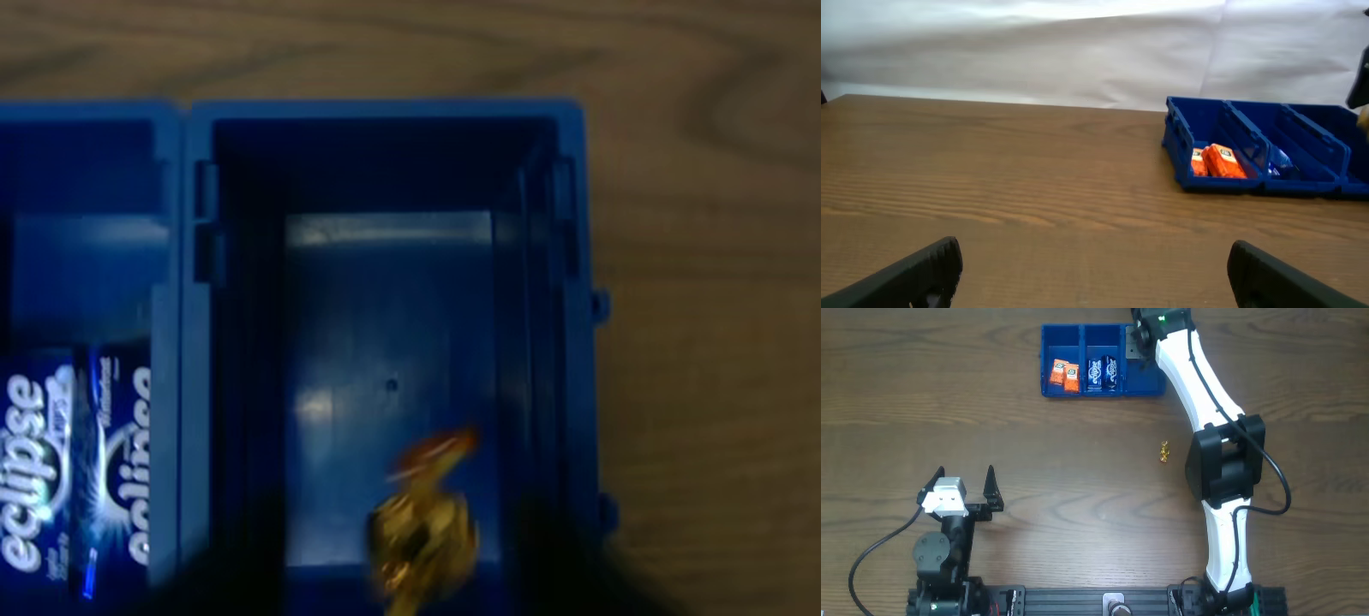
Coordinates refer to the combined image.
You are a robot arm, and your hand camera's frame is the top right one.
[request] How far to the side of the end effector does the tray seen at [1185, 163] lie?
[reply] 11.2 centimetres right
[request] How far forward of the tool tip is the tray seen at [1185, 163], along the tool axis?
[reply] 26.5 centimetres
